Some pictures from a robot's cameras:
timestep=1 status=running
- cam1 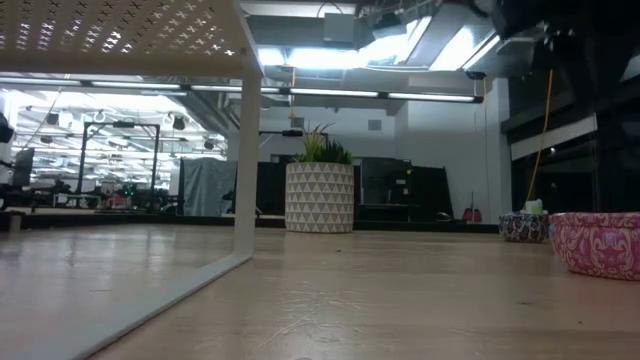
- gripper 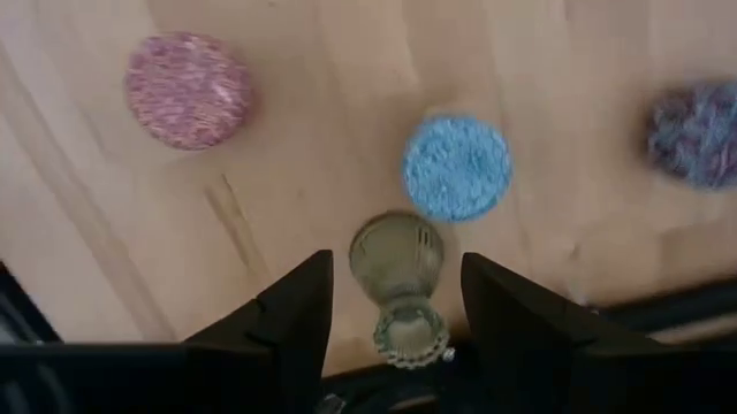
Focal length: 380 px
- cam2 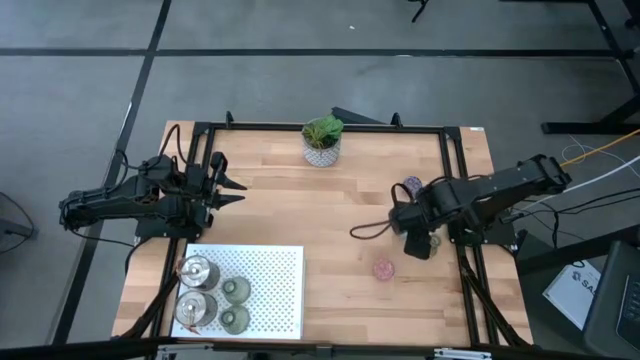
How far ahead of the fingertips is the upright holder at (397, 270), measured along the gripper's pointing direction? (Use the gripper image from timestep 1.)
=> 0.119 m.
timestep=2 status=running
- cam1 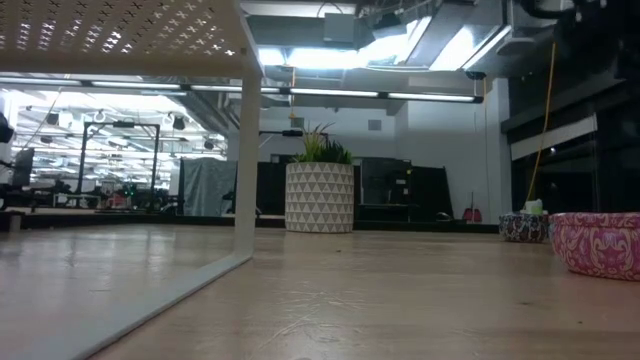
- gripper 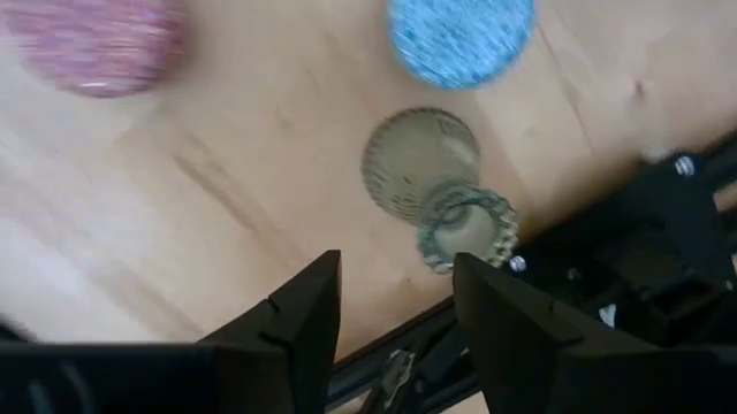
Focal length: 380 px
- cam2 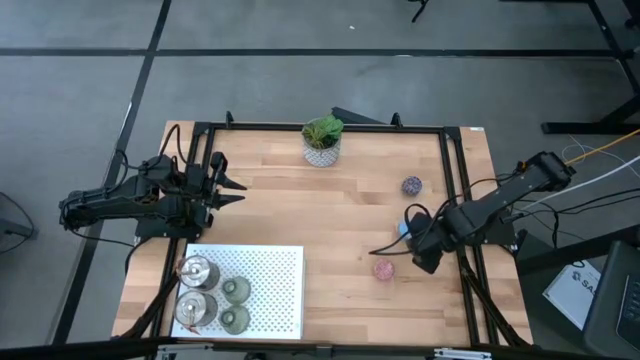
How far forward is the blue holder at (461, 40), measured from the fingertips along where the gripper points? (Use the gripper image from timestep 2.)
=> 0.078 m.
